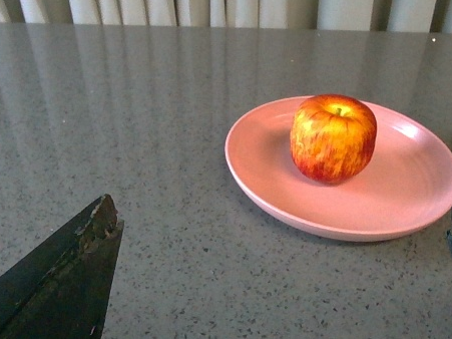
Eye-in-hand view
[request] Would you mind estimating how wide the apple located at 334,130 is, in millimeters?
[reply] It's about 67 mm across.
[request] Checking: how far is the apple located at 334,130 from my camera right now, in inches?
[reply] The depth is 11.9 in.
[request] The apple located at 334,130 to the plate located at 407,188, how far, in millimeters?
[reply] Estimated: 89 mm.
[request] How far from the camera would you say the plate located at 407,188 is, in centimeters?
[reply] I'd estimate 33.3 cm.
